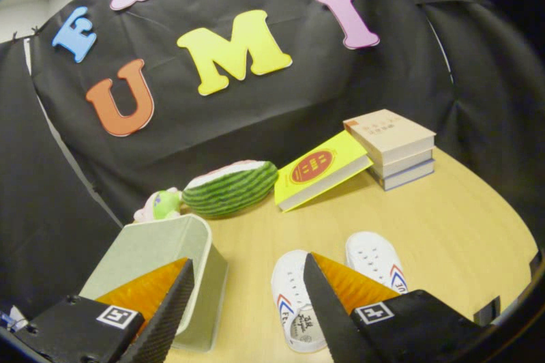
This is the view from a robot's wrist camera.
true length of the watermelon-slice plush seen at <230, 186> - 11 inches
the pale green storage box seen at <148, 251> z distance from camera - 19 inches
Euclidean distance the pale green storage box seen at <148, 251> to the yellow book seen at <318, 170> - 20 inches
